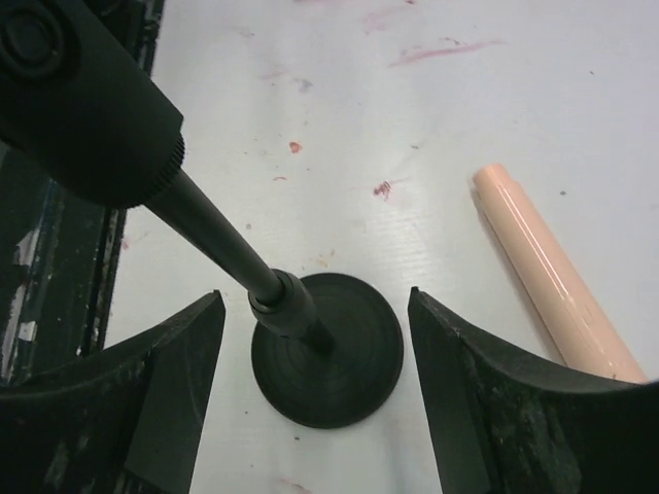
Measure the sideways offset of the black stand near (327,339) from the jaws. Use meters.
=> right: 0.003 m
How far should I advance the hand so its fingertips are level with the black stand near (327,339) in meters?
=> 0.050 m
